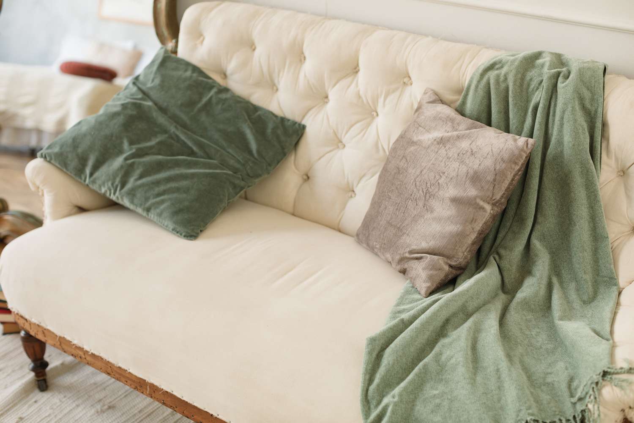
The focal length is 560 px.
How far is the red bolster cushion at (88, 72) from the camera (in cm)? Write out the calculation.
Endpoints: (59, 66), (117, 76)
True size ≈ 23.2 cm
Size in the image = √((117 − 59)² + (76 − 66)²) = 59 px
Depth = focal length × true size / size in the image = 560 × 23.2 / 59 = 220.2 cm
